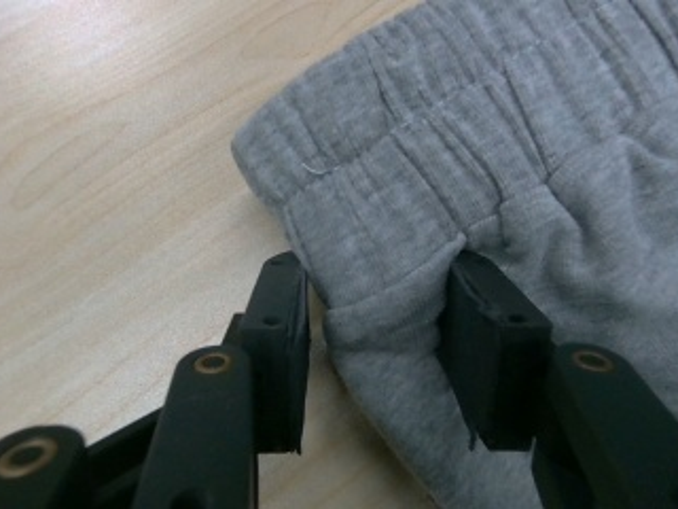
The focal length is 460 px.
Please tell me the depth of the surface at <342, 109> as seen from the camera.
100 millimetres
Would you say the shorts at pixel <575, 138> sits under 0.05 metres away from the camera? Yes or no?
no
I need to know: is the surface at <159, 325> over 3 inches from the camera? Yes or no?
yes
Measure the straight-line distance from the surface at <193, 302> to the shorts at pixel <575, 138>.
99 millimetres
